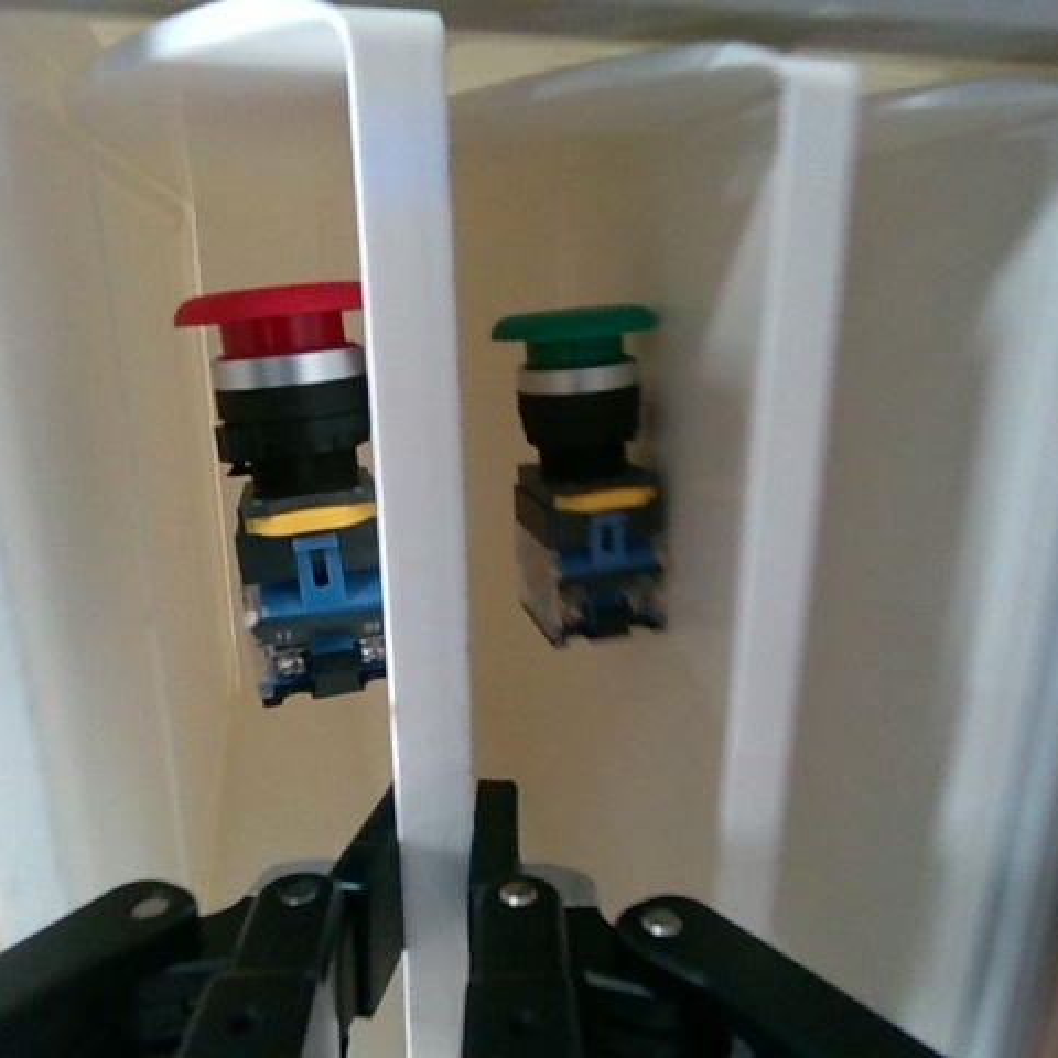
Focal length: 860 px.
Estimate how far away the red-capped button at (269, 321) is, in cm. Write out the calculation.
Actual span ≈ 1.2 cm
Edges: (266, 287), (272, 355)
Span in the image = sqrt((272 - 266)^2 + (355 - 287)^2) = 68 px
Depth = focal length * actual span / span in the image = 860 * 1.2 / 68 = 15.2 cm
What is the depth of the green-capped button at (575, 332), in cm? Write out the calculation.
Actual span ≈ 1.3 cm
Edges: (573, 310), (579, 367)
Span in the image = sqrt((579 - 573)^2 + (367 - 310)^2) = 57 px
Depth = focal length * actual span / span in the image = 860 * 1.3 / 57 = 19.6 cm
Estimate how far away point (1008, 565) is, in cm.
18.6
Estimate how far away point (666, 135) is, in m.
0.172
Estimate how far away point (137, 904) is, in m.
0.112
